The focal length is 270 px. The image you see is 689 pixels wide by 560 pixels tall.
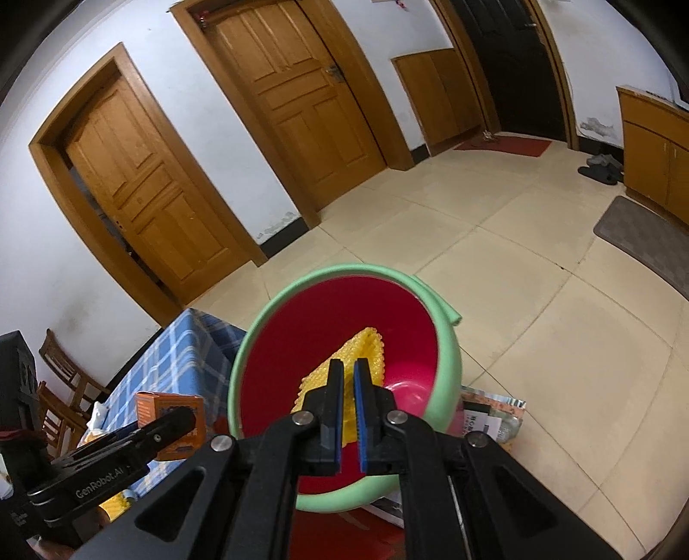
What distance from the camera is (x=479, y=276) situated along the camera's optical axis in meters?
0.885

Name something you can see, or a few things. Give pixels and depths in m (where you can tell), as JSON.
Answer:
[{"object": "grey mat", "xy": [646, 237]}, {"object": "floor", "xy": [538, 310], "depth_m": 0.672}]

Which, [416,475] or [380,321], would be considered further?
[380,321]

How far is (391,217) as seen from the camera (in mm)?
1447

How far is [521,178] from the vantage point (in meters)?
1.170

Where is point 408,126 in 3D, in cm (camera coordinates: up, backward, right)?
(132.2, -167.3, 48.1)

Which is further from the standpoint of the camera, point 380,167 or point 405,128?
point 380,167

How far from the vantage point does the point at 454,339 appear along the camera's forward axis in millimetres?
181

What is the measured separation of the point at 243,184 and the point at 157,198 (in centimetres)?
70.9

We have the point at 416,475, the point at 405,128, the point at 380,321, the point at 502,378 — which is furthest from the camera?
the point at 405,128

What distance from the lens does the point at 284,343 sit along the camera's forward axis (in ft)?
1.082

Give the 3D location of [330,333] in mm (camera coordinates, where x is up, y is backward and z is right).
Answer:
(-46, -354, -21)

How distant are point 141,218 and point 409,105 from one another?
7.192 ft

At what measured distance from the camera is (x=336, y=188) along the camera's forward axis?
6.411ft

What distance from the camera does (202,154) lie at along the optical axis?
1249 mm

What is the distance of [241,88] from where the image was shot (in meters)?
1.182

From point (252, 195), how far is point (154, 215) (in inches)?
32.03

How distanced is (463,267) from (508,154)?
4.144ft
